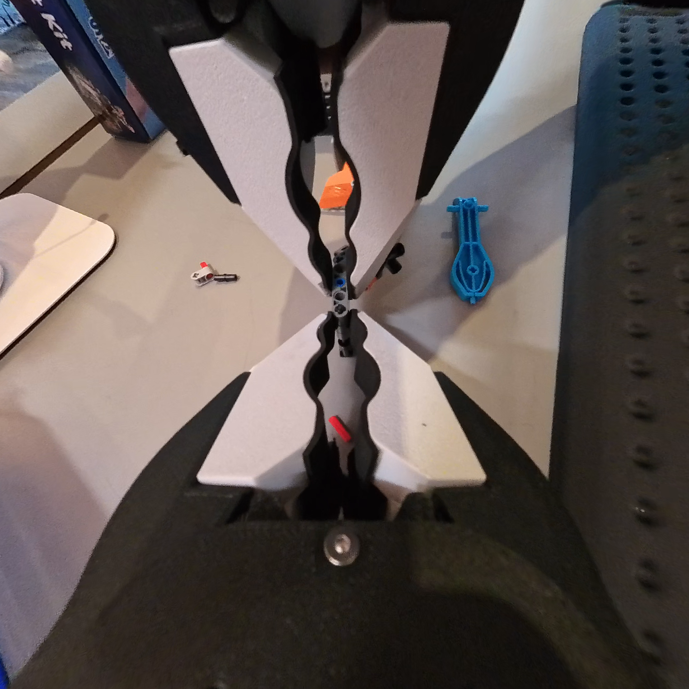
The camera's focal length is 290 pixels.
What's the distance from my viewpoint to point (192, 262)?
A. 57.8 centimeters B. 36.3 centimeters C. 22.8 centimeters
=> C.
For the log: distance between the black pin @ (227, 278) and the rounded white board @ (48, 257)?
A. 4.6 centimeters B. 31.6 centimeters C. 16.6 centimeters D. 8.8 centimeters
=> C.
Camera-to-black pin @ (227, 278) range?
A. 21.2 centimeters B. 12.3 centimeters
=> A.
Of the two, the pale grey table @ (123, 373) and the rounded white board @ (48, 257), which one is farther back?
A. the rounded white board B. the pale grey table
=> A.
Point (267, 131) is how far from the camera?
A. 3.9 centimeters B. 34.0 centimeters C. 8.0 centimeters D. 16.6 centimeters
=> C.
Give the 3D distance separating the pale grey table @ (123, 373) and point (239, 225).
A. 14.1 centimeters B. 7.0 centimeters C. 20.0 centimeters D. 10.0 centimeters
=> A.
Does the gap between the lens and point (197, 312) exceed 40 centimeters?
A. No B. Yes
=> A.
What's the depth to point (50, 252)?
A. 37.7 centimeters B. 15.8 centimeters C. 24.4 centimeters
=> C.
